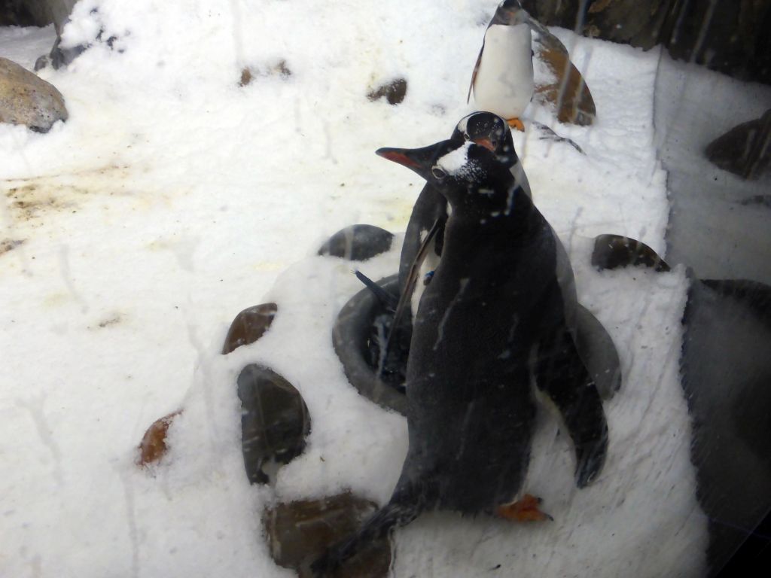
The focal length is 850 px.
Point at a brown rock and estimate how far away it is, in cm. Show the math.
Pixel: (269, 421)
Opposite edges: (267, 368), (269, 481)
Size in pixels = sqrt((269 - 267)^2 + (481 - 368)^2) = 113 px
Physical size: about 20.0 cm
Depth = focal length * physical size / size in pixels = 850 * 20.0 / 113 = 150.4 cm
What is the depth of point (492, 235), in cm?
133.7
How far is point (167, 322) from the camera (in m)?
2.037
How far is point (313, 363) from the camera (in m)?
1.671
